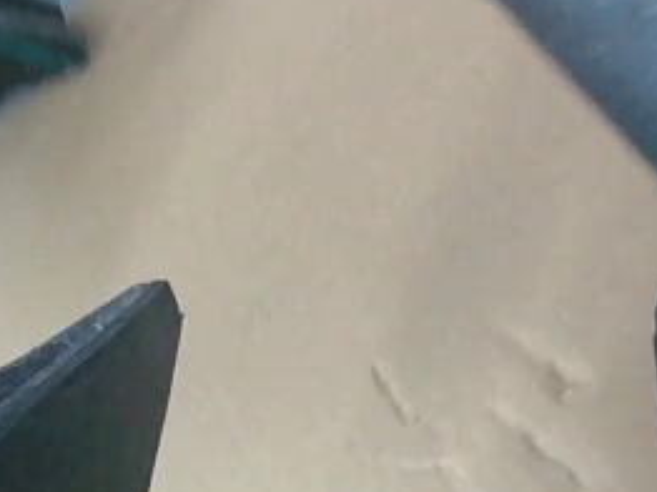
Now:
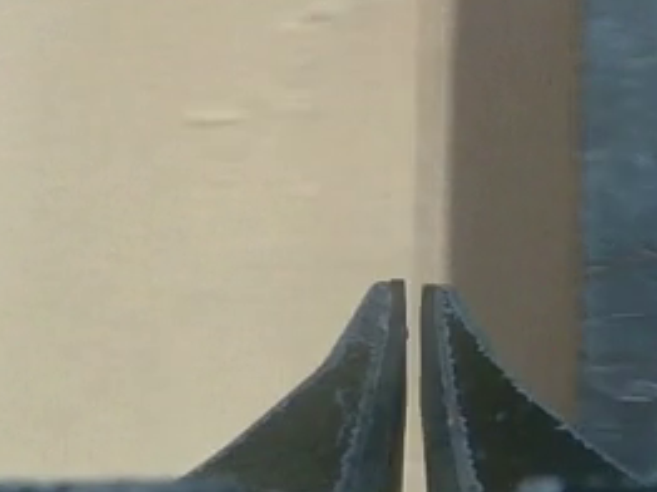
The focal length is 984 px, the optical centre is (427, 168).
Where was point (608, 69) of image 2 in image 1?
out of view
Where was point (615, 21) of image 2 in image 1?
out of view
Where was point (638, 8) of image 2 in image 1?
out of view
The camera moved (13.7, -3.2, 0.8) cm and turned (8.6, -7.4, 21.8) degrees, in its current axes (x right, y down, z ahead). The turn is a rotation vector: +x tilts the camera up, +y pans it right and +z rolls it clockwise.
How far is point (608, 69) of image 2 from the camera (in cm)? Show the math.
In image 1: out of view, so can't triangulate
Depth by eye ≈ 24.8 cm
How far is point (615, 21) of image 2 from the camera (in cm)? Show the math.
In image 1: out of view, so can't triangulate
Depth by eye ≈ 24.9 cm
